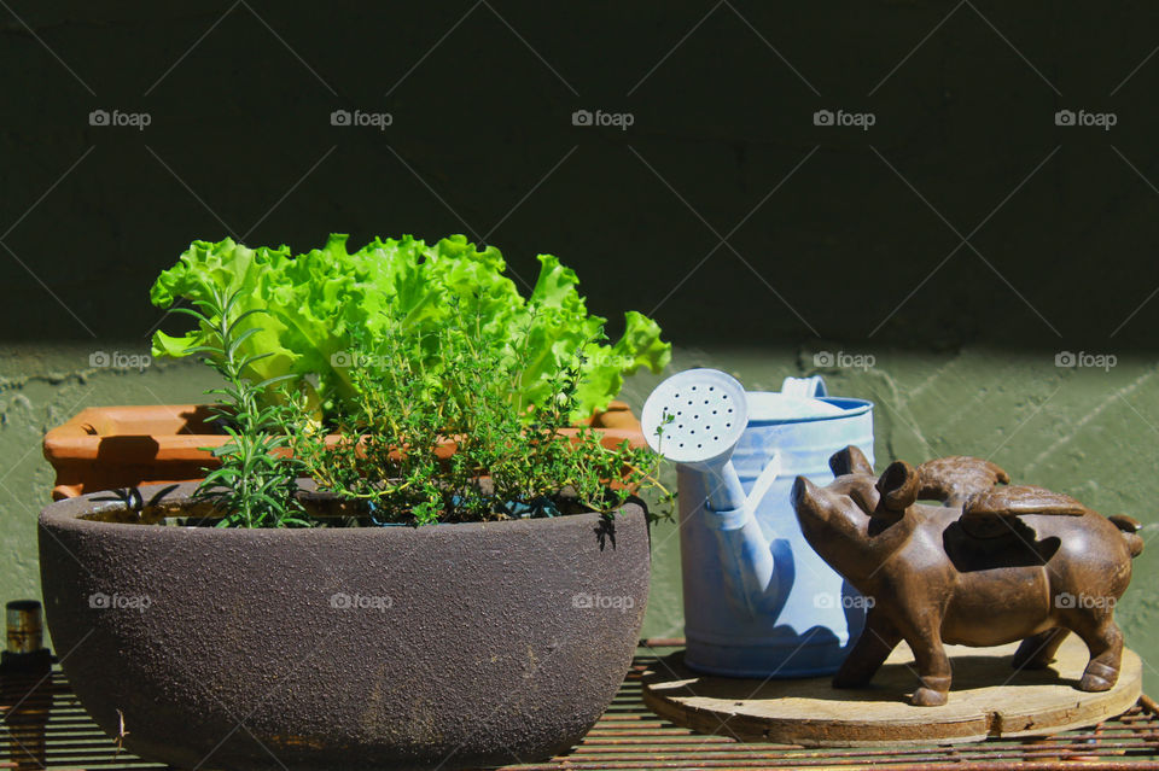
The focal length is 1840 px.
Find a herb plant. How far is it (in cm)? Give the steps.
Location: (466, 428)
Edge pixels: (296, 403), (658, 457)
Size in pixels = sqrt((658 - 296)**2 + (457 - 403)**2) = 366 px
Physical size ~ 19.8 cm
Depth = focal length * physical size / size in pixels = 1840 * 19.8 / 366 = 99.5 cm
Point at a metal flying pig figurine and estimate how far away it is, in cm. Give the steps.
Location: (968, 565)
Edge pixels: (799, 521), (1113, 601)
Size in pixels = sqrt((1113 - 799)**2 + (601 - 521)**2) = 324 px
Physical size ~ 18.4 cm
Depth = focal length * physical size / size in pixels = 1840 * 18.4 / 324 = 104.5 cm
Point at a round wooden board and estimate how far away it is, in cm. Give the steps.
Location: (890, 704)
Edge pixels: (651, 707), (1140, 693)
Size in pixels = sqrt((1140 - 651)**2 + (707 - 693)**2) = 489 px
Physical size ~ 27.7 cm
Depth = focal length * physical size / size in pixels = 1840 * 27.7 / 489 = 104.2 cm
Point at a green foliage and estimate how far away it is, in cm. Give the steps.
Location: (403, 310)
Edge pixels: (150, 292), (668, 346)
Size in pixels = sqrt((668 - 150)**2 + (346 - 292)**2) = 521 px
Physical size ~ 32.3 cm
Depth = focal length * physical size / size in pixels = 1840 * 32.3 / 521 = 114.1 cm
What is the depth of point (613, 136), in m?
1.478
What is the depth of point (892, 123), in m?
1.501
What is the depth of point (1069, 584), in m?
1.045
